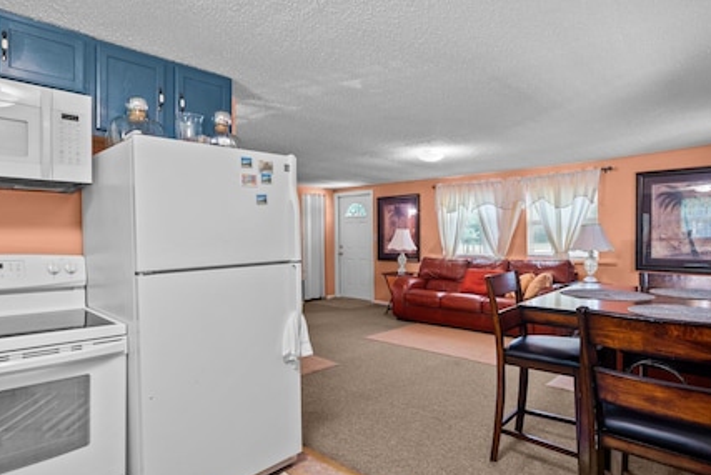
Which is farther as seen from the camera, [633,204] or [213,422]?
[633,204]

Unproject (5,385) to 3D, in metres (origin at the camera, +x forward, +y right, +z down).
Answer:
(1.42, -1.23, 0.52)

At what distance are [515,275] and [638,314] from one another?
2.84 feet

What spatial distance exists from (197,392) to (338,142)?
3.07 metres

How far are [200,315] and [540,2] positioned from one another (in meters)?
1.98

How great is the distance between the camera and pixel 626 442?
1.43 meters

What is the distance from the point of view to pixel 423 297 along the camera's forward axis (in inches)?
238

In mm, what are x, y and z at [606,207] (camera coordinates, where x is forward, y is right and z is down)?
(5435, 3114, -375)

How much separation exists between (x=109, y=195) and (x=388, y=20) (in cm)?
149

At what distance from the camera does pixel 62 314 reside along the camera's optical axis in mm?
1896

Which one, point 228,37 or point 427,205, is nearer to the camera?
point 228,37

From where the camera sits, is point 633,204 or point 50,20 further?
point 633,204

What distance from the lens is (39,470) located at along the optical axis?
4.86 ft

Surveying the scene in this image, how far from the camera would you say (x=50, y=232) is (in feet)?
6.63

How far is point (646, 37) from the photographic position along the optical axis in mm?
2158

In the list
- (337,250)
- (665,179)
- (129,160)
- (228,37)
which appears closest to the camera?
(129,160)

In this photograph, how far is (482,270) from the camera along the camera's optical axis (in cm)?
615

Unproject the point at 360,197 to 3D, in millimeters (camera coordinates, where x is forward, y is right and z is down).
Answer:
(8051, 68, -762)

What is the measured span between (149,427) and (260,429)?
56cm

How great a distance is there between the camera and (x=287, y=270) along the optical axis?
2.19m

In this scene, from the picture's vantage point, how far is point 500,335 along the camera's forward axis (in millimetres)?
2264

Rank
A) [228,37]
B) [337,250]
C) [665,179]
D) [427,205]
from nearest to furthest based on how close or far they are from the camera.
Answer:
1. [228,37]
2. [665,179]
3. [427,205]
4. [337,250]

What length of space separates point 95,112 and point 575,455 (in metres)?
2.94
